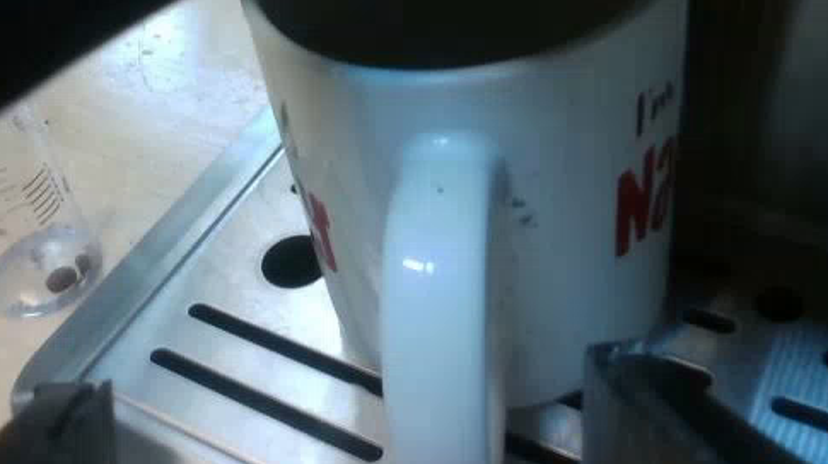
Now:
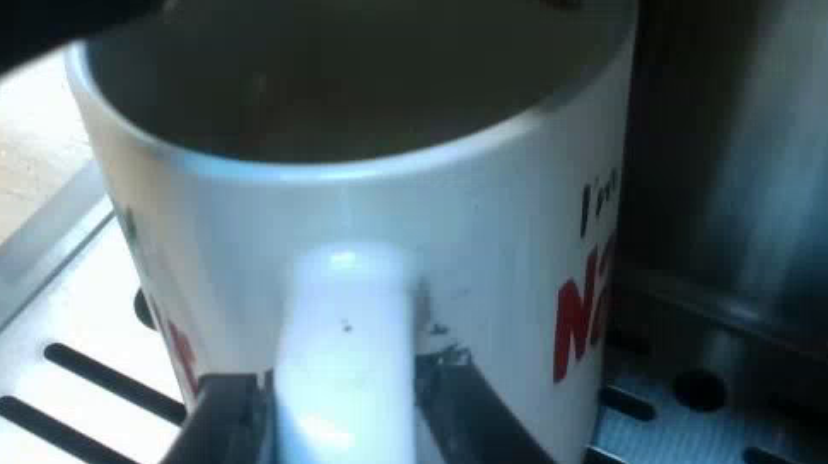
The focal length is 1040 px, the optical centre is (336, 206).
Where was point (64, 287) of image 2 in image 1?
[202, 259]
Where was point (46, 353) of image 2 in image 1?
[192, 313]
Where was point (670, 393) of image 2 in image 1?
[751, 308]
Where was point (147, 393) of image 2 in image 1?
[277, 340]
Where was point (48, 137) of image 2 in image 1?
[188, 144]
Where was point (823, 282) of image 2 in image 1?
out of view
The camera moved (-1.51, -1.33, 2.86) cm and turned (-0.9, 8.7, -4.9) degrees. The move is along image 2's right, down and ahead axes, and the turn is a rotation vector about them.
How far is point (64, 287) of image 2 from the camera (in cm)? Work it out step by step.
In image 1: (202, 259)
Lens distortion: small
Corrected for the turn = (202, 259) rotated by (0.9, -8.7, 4.9) degrees = (34, 225)
Disparity in y = 225 − 287 = -62 px
Pixels from centre = 225 − 206 = 19 px
Depth = (focal length × move down − pixels from centre × move ahead) ÷ disparity = (1040 × (-1.33) − 19 × 2.86) ÷ (-62) = (-1383.2 − 54.34) ÷ (-62) = -1437.54 ÷ (-62) = 23.2 cm
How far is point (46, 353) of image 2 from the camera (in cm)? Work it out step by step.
In image 1: (192, 313)
Lens distortion: small
Corrected for the turn = (192, 313) rotated by (0.9, -8.7, 4.9) degrees = (18, 280)
Disparity in y = 280 − 353 = -73 px
Pixels from centre = 280 − 206 = 74 px
Depth = (focal length × move down − pixels from centre × move ahead) ÷ disparity = (1040 × (-1.33) − 74 × 2.86) ÷ (-73) = (-1383.2 − 211.64) ÷ (-73) = -1594.84 ÷ (-73) = 21.8 cm
